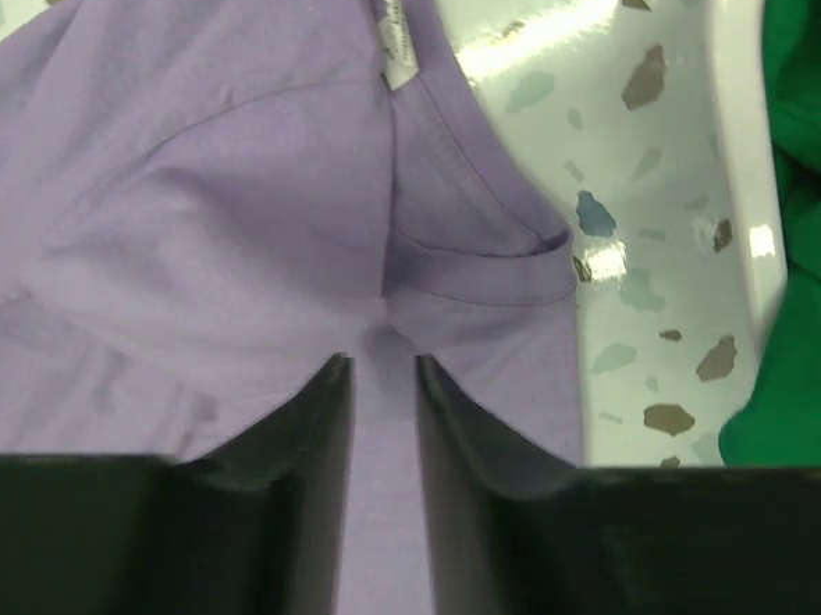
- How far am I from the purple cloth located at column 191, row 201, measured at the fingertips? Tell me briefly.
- Distance from the fingertips to the purple cloth: 133 mm.
